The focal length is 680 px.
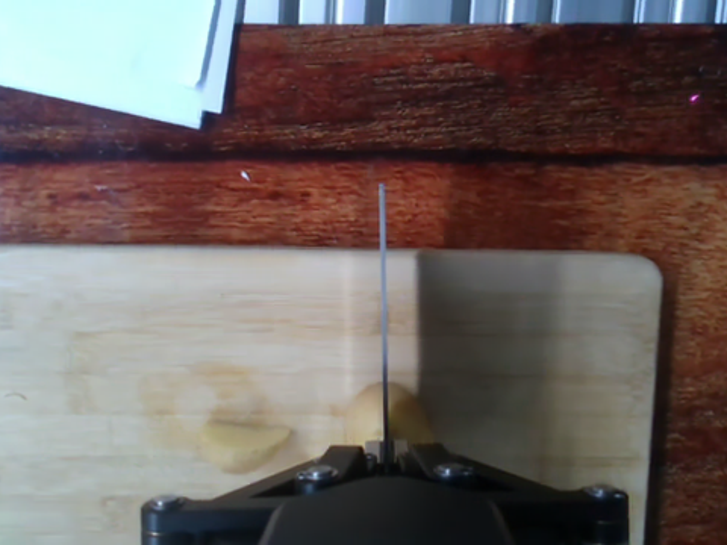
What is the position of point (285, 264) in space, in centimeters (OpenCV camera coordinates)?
(-3.6, -0.4, 31.6)

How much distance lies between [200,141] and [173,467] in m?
0.154

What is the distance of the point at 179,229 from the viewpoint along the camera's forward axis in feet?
1.090

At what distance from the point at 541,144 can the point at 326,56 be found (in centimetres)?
11.0

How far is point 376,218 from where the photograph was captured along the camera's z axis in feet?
1.081

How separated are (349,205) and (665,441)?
0.655 ft

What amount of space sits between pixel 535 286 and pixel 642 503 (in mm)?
121

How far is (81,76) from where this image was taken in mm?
322

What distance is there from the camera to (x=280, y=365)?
1.056 ft

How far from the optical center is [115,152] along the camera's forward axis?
328mm

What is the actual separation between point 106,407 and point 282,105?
16.3cm

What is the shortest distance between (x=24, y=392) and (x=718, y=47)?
36.1cm

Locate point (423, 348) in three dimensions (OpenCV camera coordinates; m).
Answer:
(0.028, 0.036, 0.319)

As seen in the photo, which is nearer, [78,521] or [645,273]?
[645,273]

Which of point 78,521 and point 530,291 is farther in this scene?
point 78,521

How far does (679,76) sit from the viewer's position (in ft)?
1.037

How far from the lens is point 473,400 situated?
1.058 ft

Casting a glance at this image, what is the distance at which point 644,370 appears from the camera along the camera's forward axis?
12.52 inches

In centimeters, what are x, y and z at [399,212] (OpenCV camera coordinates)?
(1.7, -2.9, 32.9)

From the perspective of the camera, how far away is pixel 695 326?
333mm
